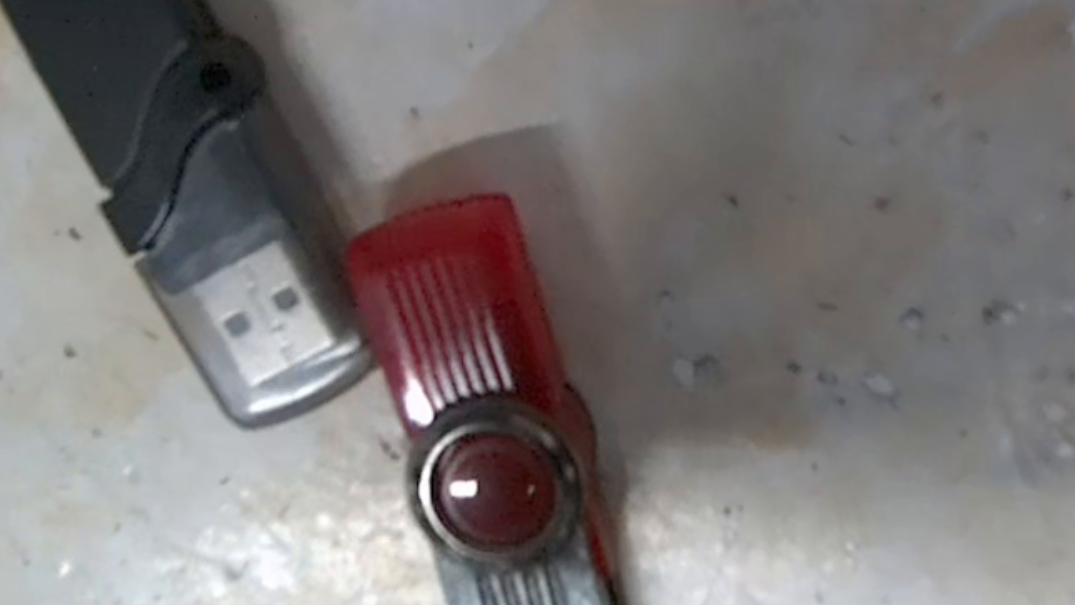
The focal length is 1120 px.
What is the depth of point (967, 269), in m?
0.118
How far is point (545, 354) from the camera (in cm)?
11.9
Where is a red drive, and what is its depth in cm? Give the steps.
Pixel: (442, 277)
Edge pixels: (409, 487), (594, 436)
Apparent size = √((594 − 409)² + (487 − 436)²) = 192 px
True size ≈ 2.0 cm
Distance from the camera = focal length × true size / apparent size = 1120 × 2.0 / 192 = 11.7 cm
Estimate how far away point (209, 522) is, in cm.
13.1
